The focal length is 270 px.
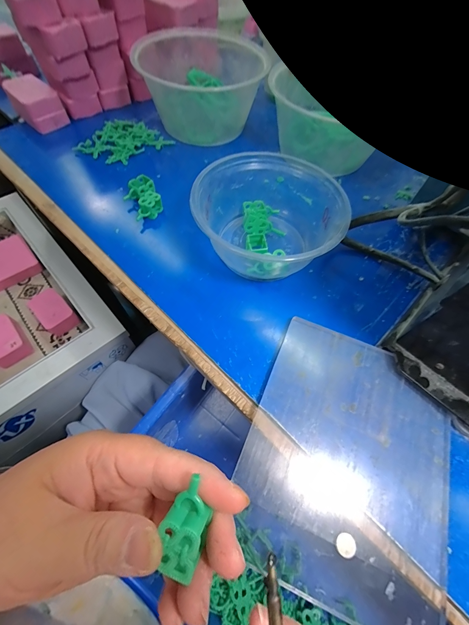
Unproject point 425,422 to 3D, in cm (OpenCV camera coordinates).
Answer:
(14.2, 8.2, 20.0)

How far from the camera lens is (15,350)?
394mm

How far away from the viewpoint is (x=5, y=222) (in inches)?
20.24

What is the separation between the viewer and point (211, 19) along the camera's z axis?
40.0 centimetres

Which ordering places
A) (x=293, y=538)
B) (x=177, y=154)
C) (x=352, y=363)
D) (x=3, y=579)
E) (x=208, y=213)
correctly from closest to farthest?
(x=3, y=579), (x=293, y=538), (x=352, y=363), (x=208, y=213), (x=177, y=154)

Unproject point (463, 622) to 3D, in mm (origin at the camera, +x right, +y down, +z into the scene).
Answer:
(132, 178, 154)

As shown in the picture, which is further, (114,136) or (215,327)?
(114,136)

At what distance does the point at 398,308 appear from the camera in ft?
0.830

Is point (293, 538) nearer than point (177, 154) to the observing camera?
Yes

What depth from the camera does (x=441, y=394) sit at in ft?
0.655

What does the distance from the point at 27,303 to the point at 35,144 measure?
9.69 inches

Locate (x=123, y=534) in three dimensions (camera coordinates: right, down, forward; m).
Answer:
(-0.043, 0.086, 0.103)

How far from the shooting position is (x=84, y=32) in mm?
316

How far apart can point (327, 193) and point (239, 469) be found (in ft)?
0.802

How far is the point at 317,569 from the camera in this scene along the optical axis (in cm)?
15.5

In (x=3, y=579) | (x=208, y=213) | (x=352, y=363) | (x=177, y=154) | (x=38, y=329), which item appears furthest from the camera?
(x=38, y=329)

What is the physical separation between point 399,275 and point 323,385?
14.9 cm

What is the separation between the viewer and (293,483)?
0.179m

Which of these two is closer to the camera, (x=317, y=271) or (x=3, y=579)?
(x=3, y=579)

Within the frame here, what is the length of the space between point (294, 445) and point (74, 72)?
1.600 ft

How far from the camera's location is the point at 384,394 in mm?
208

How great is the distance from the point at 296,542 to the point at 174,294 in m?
0.201
